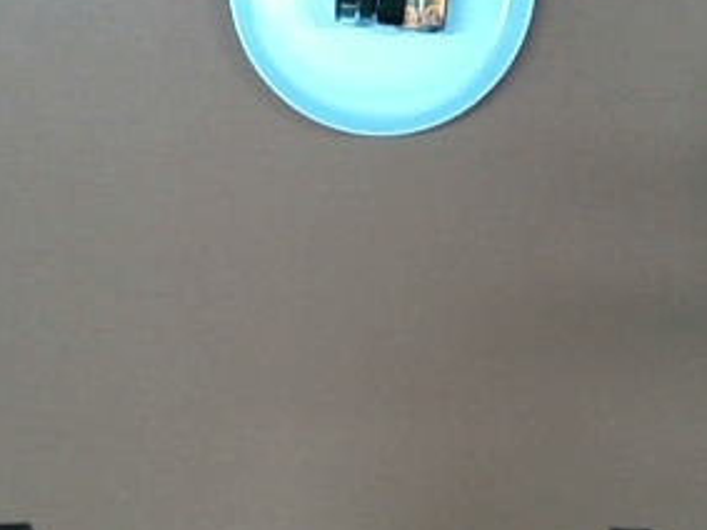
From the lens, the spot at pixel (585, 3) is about 588 mm away.
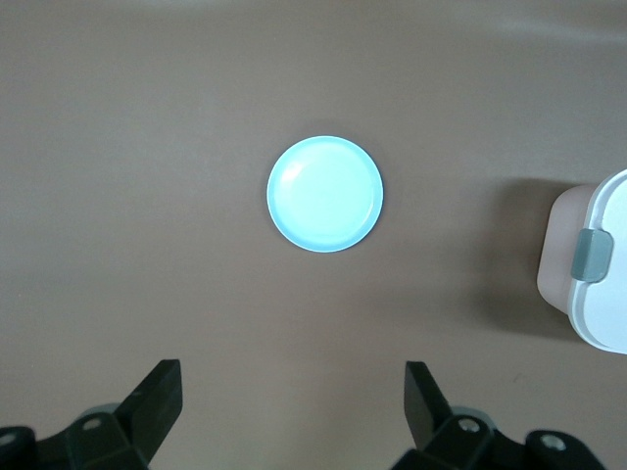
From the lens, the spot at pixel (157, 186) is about 637 mm away.
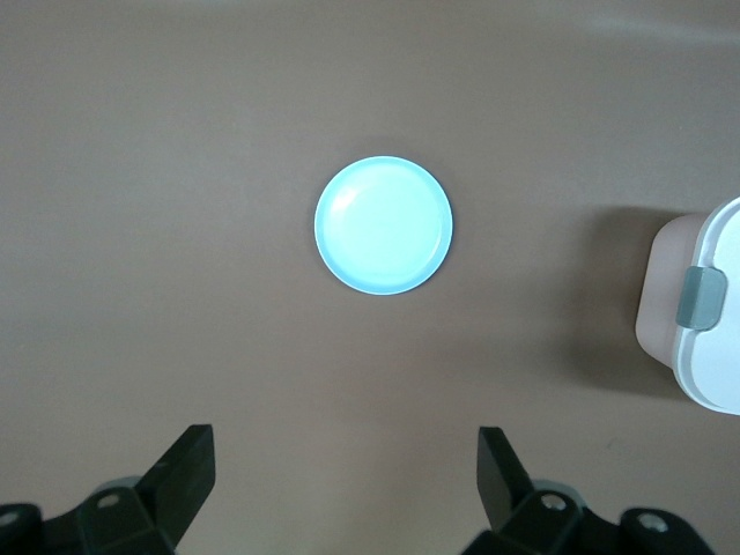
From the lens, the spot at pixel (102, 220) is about 638 mm away.
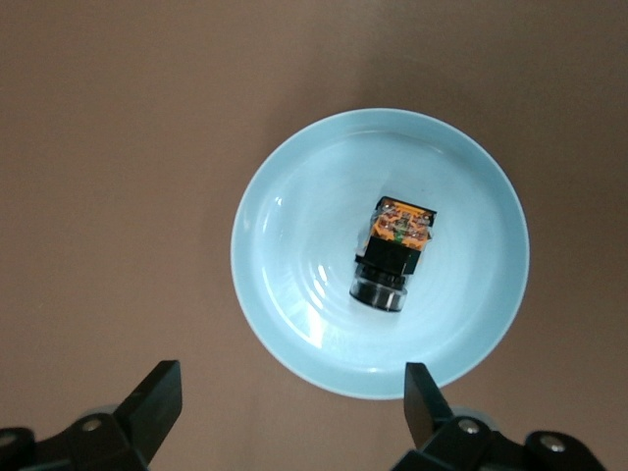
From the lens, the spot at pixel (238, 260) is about 253 mm away.
